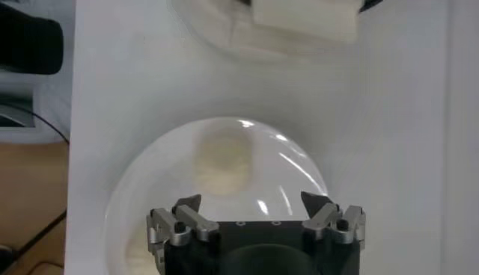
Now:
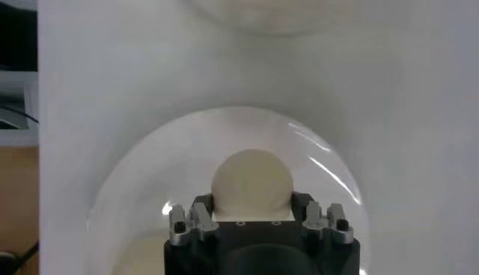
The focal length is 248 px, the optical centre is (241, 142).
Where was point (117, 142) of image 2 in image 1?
[131, 143]
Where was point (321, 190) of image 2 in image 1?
[294, 186]
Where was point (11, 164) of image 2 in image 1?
[12, 159]
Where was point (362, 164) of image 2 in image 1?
[328, 166]
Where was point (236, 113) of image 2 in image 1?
[228, 123]
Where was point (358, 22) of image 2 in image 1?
[328, 52]
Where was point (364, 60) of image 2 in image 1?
[332, 83]
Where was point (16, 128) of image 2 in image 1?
[21, 125]
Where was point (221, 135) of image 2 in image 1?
[215, 140]
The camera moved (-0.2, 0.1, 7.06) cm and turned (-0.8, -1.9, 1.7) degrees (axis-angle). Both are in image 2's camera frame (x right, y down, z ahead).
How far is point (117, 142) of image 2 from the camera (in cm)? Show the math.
In image 1: (131, 143)
Lens distortion: small
Without the rotation = (131, 143) rotated by (0.8, 1.9, -1.7) degrees = (141, 143)
Disparity in x = 141 − 117 = 24 px
Pixels from centre = 141 − 241 = -100 px
Depth = (focal length × move right − pixels from centre × move ahead) ÷ disparity = (248 × (-0.2) − (-100) × 7.06) ÷ 24 = (-49.6 − (-706)) ÷ 24 = 656.4 ÷ 24 = 27.3 cm
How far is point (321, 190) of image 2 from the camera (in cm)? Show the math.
In image 1: (294, 186)
Lens distortion: small
Without the rotation = (294, 186) rotated by (0.8, 1.9, -1.7) degrees = (304, 181)
Disparity in x = 304 − 321 = -17 px
Pixels from centre = 304 − 241 = 63 px
Depth = (focal length × move right − pixels from centre × move ahead) ÷ disparity = (248 × (-0.2) − 63 × 7.06) ÷ (-17) = (-49.6 − 444.78) ÷ (-17) = -494.38 ÷ (-17) = 29.1 cm
